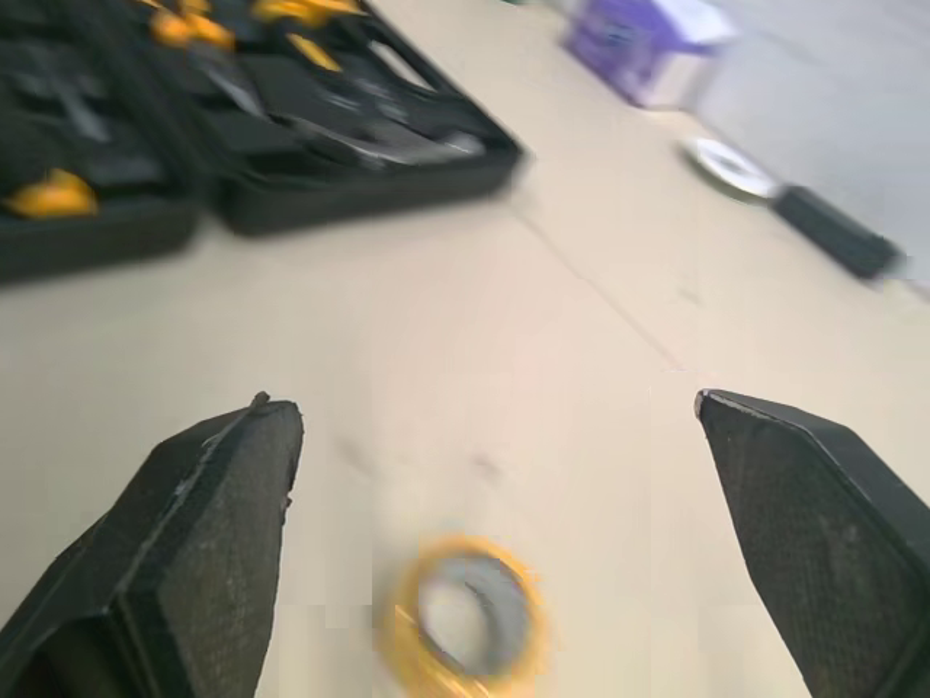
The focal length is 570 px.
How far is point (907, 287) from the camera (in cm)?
53.8
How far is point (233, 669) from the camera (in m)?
0.066
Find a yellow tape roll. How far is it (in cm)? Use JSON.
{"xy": [425, 672], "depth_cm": 15.2}
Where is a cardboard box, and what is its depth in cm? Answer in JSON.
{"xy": [650, 47], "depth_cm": 57.9}
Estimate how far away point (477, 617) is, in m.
0.173
